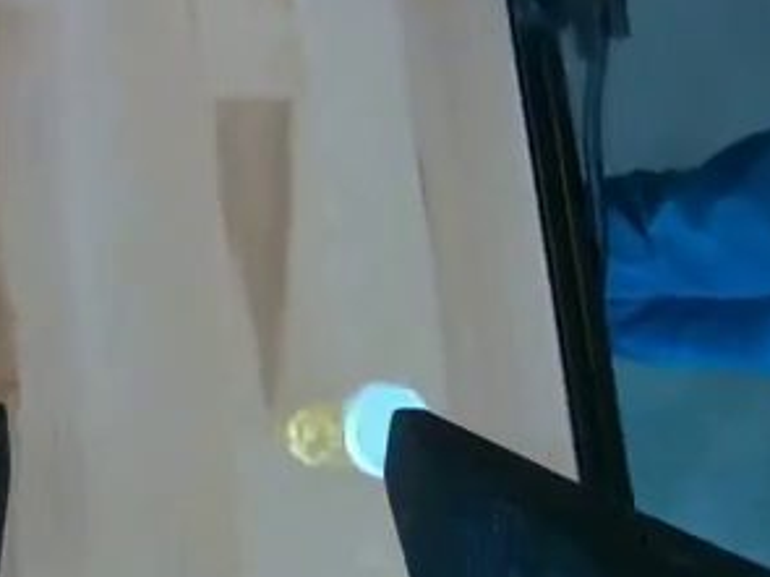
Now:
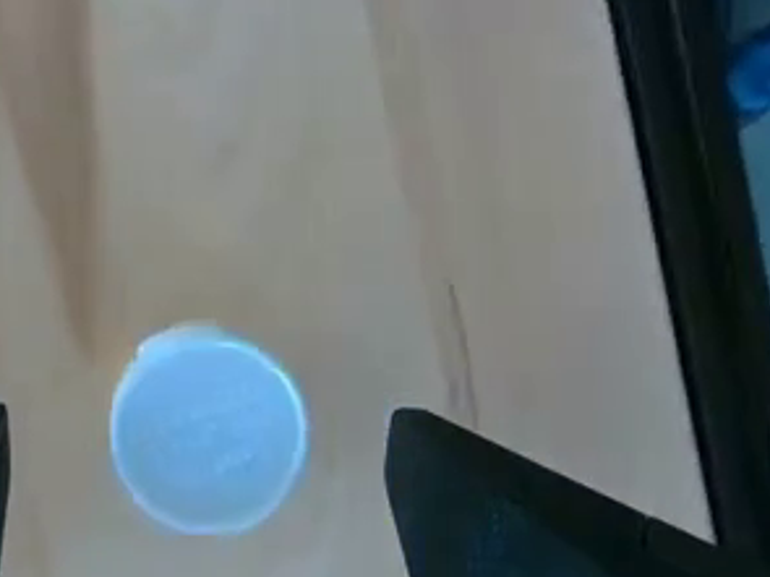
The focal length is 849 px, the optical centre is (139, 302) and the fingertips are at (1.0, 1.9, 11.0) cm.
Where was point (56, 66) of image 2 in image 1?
[271, 240]
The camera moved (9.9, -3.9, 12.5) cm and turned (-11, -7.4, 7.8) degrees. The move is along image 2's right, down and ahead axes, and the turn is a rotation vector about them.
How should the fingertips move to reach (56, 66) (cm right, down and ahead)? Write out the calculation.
In image 1: (271, 240)
Lens distortion: small
Without the rotation = (271, 240) rotated by (11, 7.4, -7.8) degrees = (371, 41)
Shift in x = 371 − 56 = 315 px
Pixels from centre = 371 − 139 = 232 px
Depth = (focal length × move right − pixels from centre × move ahead) / shift = (849 × 9.9 − 232 × 12.5) / 315 = (8405.1 − 2900) / 315 = 5505.1 / 315 = 17.5 cm
Right of the camera = (x − centre x) × depth / focal length = (56 − 139) × 17.5 / 849 = -1.7 cm
Down from the camera = (y − centre y) × depth / focal length = (66 − 302) × 17.5 / 849 = -4.9 cm
From the fingertips = (right, down, depth) − fingertips = (-1.7, -4.9, 17.5) − (1.0, 1.9, 11.0) = (-2.7, -6.8, 6.5) cm
Between the fingers? no
